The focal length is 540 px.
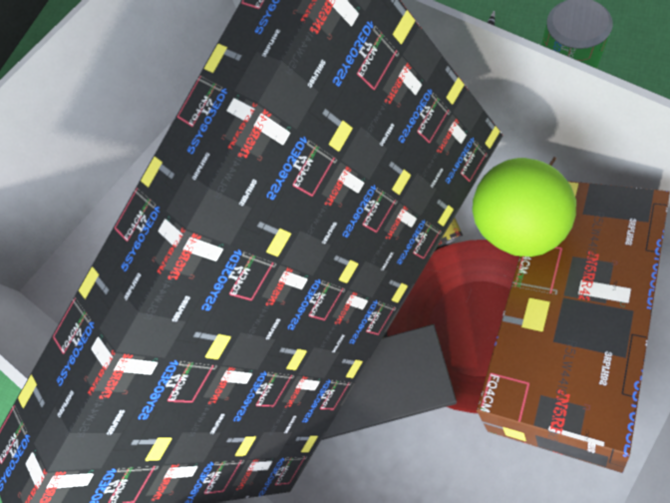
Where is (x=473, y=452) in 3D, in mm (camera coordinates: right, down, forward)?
(117, 171, 449)

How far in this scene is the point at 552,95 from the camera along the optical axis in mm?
412

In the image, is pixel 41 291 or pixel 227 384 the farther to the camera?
pixel 41 291

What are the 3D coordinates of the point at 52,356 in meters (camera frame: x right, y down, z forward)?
(-0.139, 0.052, 0.278)

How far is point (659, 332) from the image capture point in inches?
17.83

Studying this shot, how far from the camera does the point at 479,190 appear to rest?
14.69 inches

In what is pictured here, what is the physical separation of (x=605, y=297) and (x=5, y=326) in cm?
45.3

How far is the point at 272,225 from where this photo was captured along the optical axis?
274 millimetres

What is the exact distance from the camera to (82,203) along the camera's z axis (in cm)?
59.9

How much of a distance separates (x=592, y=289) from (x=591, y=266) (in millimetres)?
19

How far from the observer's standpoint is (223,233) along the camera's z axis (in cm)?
25.7

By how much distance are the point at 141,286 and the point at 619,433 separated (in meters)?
0.28

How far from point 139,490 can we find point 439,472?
0.824 feet

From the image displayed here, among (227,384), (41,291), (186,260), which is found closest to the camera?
(186,260)

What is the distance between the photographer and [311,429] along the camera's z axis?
1.257ft

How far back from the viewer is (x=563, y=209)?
346 mm

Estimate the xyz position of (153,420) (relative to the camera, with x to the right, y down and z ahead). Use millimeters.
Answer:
(-92, 86, 281)

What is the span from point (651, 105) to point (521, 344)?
18.9 cm

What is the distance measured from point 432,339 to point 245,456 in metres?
0.16

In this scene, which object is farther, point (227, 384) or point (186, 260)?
point (227, 384)

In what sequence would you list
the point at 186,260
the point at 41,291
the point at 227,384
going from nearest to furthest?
the point at 186,260, the point at 227,384, the point at 41,291

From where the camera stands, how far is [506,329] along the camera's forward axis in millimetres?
374
